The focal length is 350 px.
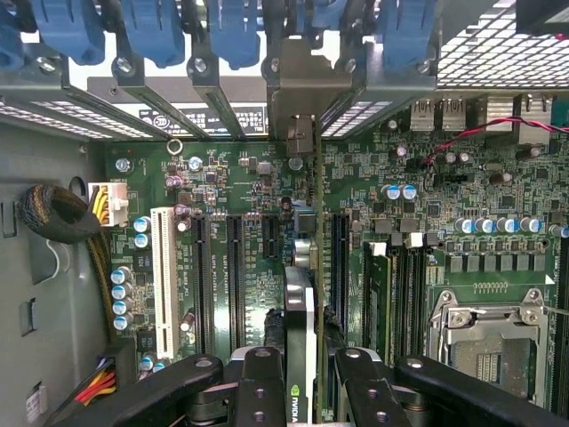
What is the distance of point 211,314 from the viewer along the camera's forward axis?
210 millimetres

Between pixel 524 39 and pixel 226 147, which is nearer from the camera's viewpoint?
pixel 524 39

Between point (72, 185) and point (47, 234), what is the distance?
0.050 metres

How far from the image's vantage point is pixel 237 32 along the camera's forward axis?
0.272ft

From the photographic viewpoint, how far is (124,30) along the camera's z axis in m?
0.090

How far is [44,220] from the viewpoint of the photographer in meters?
0.141

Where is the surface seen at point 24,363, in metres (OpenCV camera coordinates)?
(-0.109, 0.061, 0.146)

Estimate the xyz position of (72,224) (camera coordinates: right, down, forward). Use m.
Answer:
(-0.092, 0.003, 0.152)

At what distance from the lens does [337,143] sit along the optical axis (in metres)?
0.206

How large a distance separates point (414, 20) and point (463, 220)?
0.504ft

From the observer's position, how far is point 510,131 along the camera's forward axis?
18.1 centimetres

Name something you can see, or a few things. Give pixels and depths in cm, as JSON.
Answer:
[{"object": "gpu", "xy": [300, 302], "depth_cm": 13.7}, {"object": "motherboard", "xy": [240, 178], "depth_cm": 20.5}, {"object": "processor socket", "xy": [493, 342], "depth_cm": 21.7}]

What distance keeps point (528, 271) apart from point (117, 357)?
24.8 cm

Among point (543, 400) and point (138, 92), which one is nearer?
point (138, 92)

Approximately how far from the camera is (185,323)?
203 millimetres

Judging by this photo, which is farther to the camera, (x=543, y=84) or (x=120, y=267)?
(x=120, y=267)

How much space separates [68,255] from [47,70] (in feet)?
0.324

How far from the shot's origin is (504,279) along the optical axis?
0.705 feet
